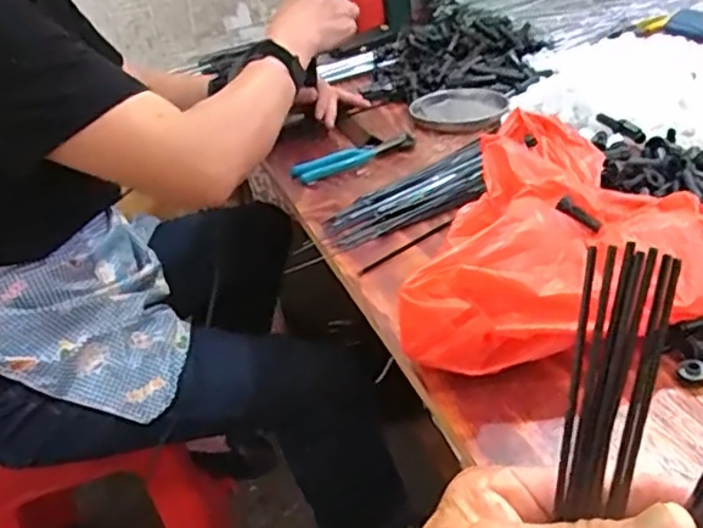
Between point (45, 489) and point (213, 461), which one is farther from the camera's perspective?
point (213, 461)

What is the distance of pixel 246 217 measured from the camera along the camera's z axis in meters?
1.125

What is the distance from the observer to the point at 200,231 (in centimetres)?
112.0

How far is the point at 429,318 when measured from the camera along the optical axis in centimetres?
45.5

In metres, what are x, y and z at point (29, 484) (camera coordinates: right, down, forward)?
(-0.424, 0.291, 0.894)

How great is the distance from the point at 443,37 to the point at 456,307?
2.671 feet

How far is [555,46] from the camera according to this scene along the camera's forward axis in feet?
3.440

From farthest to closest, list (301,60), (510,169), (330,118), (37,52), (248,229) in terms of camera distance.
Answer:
(248,229) > (330,118) > (301,60) > (37,52) > (510,169)

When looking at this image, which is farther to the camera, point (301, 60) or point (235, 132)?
point (301, 60)

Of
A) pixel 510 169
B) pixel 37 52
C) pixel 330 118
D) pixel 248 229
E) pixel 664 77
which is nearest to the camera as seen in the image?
pixel 510 169

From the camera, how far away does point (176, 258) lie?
1.082 metres

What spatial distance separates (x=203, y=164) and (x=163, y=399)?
0.309 m

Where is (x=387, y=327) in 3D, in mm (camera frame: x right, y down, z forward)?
(29, 52, 556)

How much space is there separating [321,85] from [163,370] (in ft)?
1.375

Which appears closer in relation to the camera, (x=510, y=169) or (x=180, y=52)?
(x=510, y=169)

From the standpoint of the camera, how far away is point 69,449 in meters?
0.816

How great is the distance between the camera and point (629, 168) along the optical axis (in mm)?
641

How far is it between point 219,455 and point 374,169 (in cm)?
61.2

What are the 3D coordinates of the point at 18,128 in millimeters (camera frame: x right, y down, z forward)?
(-321, -131, 655)

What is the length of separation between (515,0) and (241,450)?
3.026 feet

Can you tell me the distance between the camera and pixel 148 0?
1335 millimetres

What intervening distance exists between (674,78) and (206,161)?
565mm

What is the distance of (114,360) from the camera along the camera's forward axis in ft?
2.650
